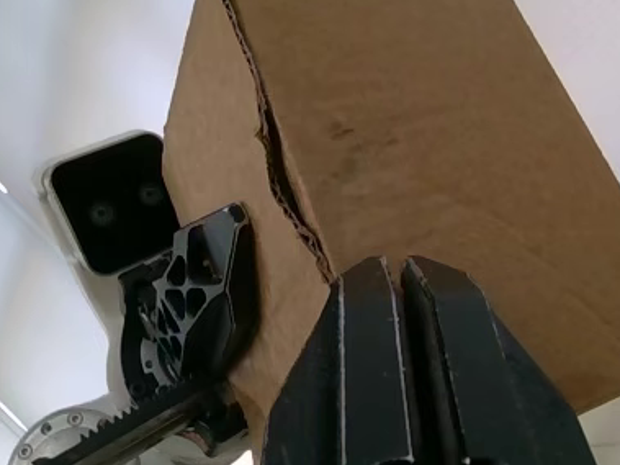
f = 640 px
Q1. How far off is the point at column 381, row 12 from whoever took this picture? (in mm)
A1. 132 mm

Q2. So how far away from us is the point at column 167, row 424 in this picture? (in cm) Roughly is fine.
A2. 17 cm

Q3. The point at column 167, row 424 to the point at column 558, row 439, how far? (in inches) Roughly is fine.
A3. 5 in

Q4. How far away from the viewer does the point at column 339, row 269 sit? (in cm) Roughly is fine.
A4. 11 cm

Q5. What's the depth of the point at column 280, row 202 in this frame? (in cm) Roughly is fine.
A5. 12 cm

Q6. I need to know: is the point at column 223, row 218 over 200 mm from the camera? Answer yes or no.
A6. no

